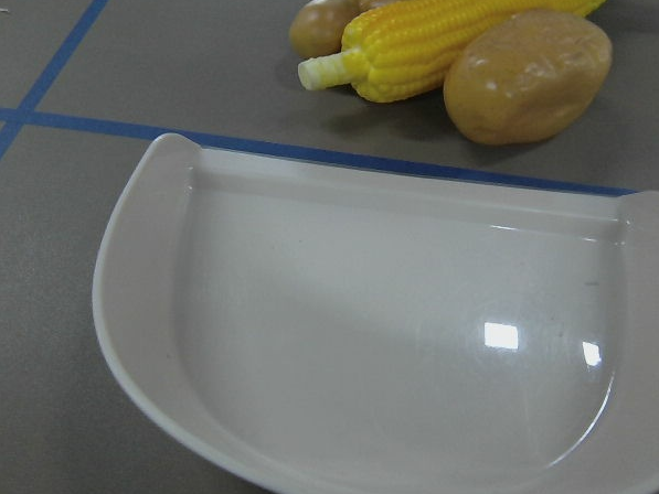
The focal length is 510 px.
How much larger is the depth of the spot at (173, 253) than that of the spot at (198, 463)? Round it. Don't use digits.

four centimetres

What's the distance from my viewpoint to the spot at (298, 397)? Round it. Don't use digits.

twenty centimetres

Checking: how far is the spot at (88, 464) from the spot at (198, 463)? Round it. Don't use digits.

four centimetres

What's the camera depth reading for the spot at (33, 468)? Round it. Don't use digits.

nineteen centimetres

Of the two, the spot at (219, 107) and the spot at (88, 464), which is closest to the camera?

the spot at (88, 464)

